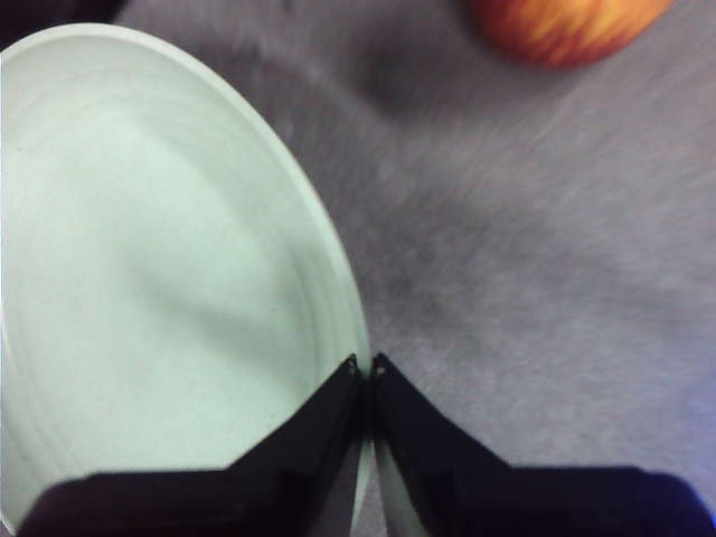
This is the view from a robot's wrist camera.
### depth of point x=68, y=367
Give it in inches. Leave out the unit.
8.1

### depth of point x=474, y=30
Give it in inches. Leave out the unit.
8.6

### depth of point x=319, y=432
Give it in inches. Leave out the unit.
3.5

